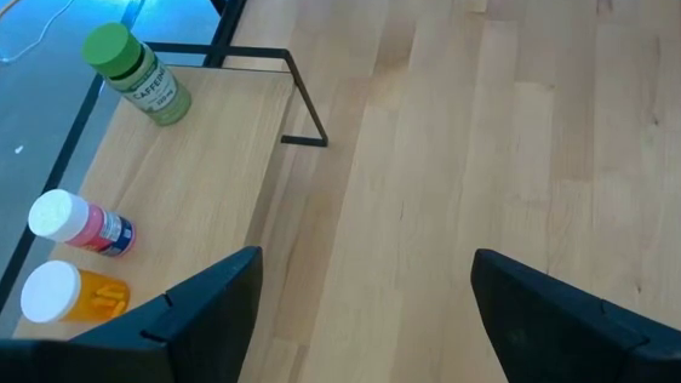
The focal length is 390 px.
Q1. From this vantage point, how far off is the surface at (584, 375), in m?
A1. About 0.066m from the camera.

Q2. What's the spatial distance between the surface at (430, 34) and the white-capped pink bottle seen at (80, 222), in m?
A2. Close to 0.504m.

Q3. What's the distance from my viewpoint to the surface at (430, 34), in m?
A3. Maybe 0.579m.

Q4. Please report the distance between the lens and the surface at (428, 70). Give it in m.
A4. The depth is 0.553m.

Q5. Would you say the white-capped pink bottle seen at (80, 222) sits under 0.13m away from the camera? (Y/N)
A5. N

Q6. Taking the surface at (98, 154) as the closer one, how much farther is the surface at (72, 83), in m?
A6. It's 1.319m deeper.

